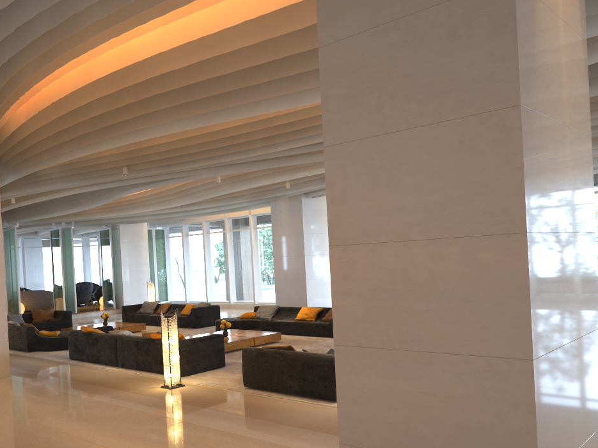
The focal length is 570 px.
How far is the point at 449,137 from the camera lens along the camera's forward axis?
3.03m

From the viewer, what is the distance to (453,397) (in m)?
2.98

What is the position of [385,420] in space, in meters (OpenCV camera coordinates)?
(0.51, 1.16, 3.27)

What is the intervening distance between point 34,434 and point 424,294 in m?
5.22

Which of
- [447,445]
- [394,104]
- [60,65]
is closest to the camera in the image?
[447,445]

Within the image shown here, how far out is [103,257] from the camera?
22947 millimetres

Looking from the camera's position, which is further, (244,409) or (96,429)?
(244,409)

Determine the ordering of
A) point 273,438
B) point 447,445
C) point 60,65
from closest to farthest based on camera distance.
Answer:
point 447,445 → point 273,438 → point 60,65

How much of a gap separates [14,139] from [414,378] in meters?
8.16

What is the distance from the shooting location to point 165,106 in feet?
22.5

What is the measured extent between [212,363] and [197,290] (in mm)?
14393

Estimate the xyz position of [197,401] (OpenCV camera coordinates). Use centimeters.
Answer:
(-134, 233, 737)

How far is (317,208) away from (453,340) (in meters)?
13.6

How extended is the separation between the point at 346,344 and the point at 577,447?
4.75 feet

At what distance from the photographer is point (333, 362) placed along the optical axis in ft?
22.3

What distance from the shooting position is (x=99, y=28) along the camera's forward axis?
5047 mm

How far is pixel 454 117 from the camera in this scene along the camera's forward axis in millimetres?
3016

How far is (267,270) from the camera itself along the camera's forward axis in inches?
816

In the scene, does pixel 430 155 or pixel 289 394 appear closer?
pixel 430 155

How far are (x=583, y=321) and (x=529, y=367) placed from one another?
2.89ft

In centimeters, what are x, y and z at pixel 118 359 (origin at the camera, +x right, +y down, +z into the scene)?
(-325, 244, 1015)

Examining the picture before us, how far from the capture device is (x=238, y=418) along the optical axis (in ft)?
21.0

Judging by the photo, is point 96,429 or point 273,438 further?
point 96,429
